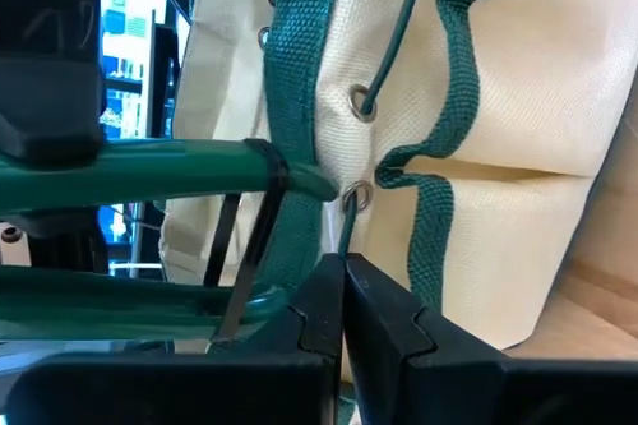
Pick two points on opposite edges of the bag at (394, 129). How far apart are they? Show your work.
Actual size ≈ 16.3 cm
Endpoints: (179, 95), (603, 162)
Size in pixels = √((603 − 179)² + (162 − 95)²) = 429 px
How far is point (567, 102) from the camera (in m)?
0.12
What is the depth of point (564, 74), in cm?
11.6
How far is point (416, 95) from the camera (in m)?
0.11
